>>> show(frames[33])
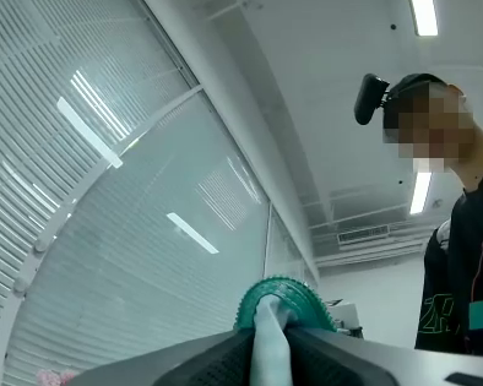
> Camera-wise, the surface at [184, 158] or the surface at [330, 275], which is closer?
surface at [184, 158]
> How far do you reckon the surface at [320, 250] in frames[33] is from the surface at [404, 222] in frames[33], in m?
1.67
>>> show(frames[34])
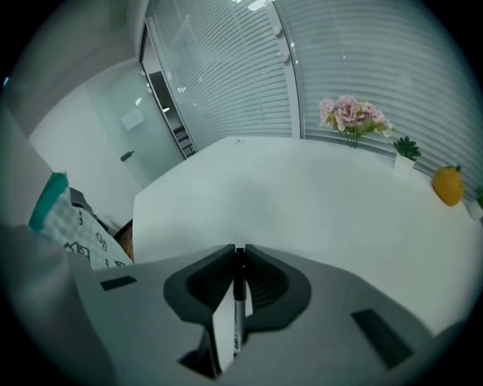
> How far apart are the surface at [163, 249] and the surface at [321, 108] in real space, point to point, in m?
0.49
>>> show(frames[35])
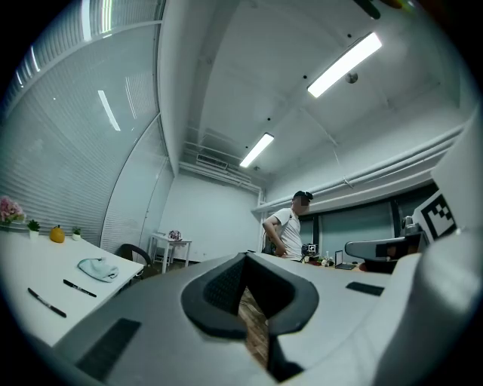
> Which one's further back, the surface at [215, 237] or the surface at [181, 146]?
surface at [215, 237]
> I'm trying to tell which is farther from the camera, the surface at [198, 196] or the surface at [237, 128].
surface at [198, 196]
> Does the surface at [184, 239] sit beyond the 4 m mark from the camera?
No.
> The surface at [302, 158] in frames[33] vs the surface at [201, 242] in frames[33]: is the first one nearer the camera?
No.
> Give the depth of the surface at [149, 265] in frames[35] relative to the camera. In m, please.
1.22
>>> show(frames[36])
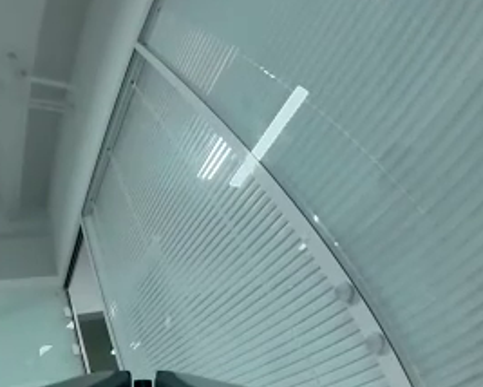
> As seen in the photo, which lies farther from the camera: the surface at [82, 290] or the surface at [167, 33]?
surface at [82, 290]
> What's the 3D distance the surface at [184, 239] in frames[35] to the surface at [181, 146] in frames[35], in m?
2.37
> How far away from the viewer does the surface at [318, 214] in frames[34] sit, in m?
0.16
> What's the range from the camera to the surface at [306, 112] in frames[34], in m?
0.31
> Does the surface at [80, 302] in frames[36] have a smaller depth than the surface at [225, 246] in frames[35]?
Yes.
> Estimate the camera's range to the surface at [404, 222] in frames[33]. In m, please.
2.55
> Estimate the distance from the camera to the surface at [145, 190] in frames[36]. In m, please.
1.01
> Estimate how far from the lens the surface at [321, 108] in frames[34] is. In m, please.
0.22
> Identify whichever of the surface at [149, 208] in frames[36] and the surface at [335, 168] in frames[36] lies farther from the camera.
surface at [149, 208] in frames[36]
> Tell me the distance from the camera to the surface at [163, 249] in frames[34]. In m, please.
0.19
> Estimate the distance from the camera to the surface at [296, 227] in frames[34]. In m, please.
0.16
